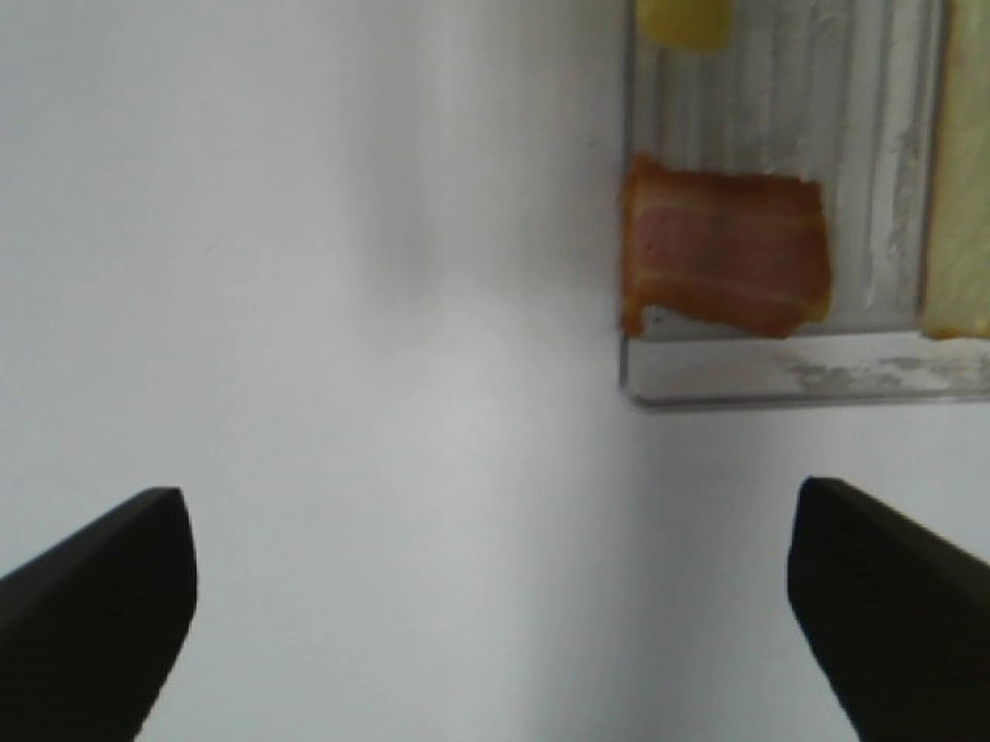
In the plane at right angles to the fingers, the tool must move to align with the bacon strip at pixel (723, 248) by 7 centimetres right and 1 centimetre up.
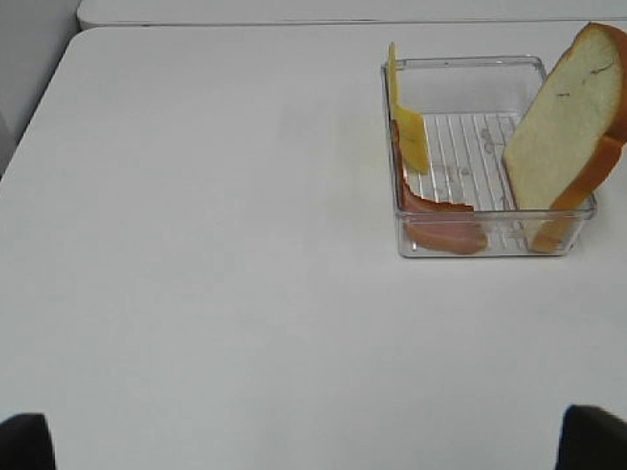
In the plane at right angles to the fingers, the tool must move to align with the bread slice at pixel (583, 117) by 19 centimetres right and 2 centimetres up.
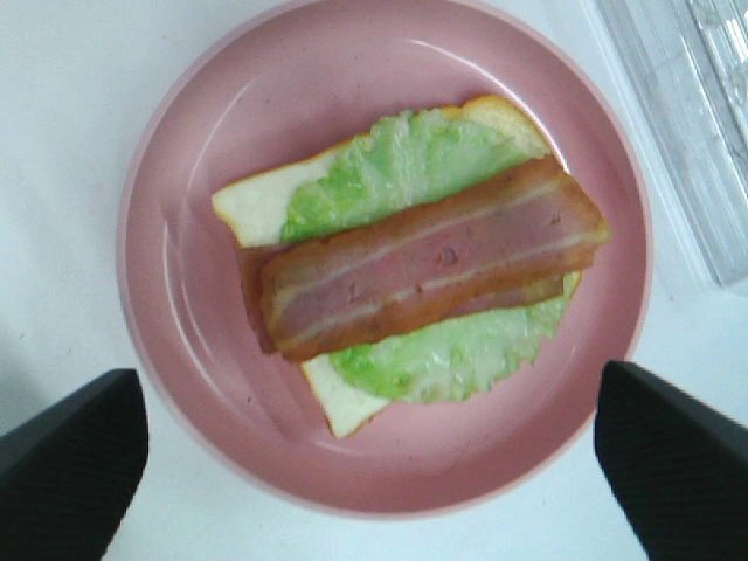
In the plane at right angles to the fingers, the tool must move to align with the bread slice at pixel (250, 205) by 4 centimetres left and 1 centimetre up.
